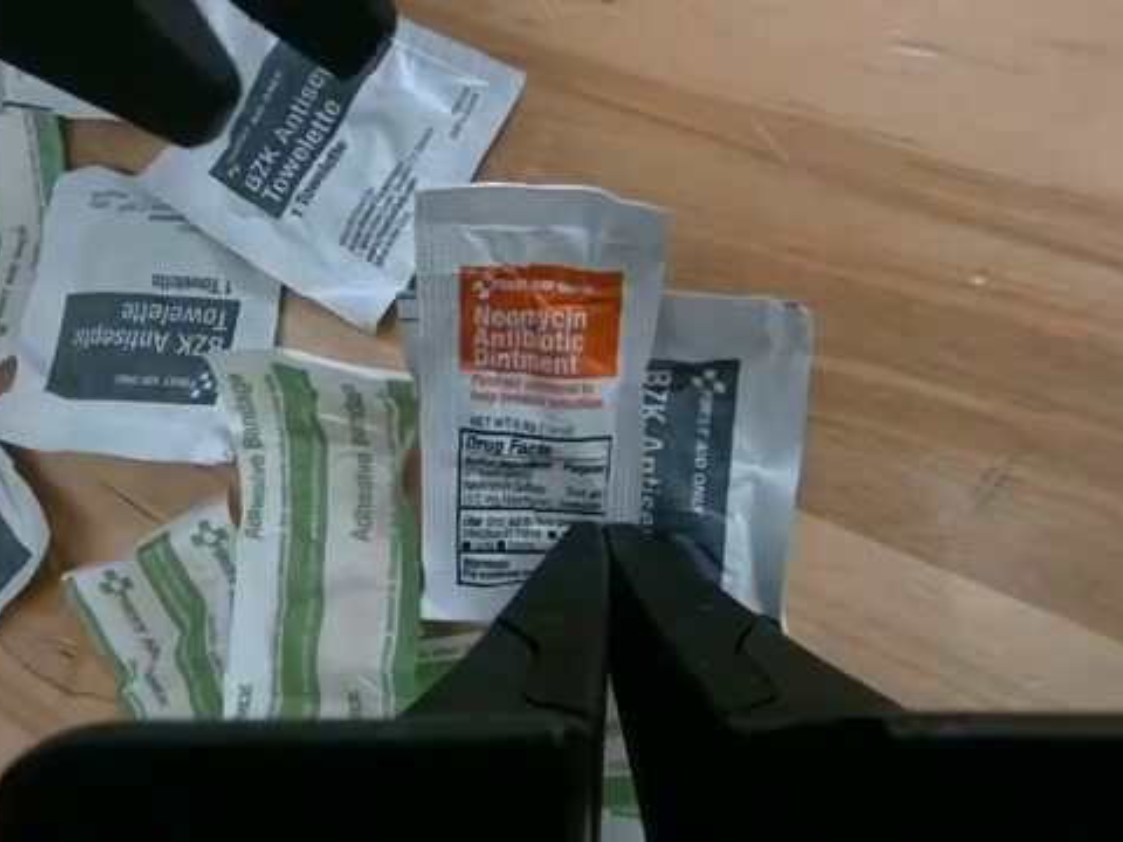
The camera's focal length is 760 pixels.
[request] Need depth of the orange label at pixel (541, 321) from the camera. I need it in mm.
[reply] roughly 100 mm
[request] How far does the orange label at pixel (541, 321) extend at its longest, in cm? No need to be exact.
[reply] roughly 2 cm
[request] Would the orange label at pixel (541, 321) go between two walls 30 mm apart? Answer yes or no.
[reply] yes
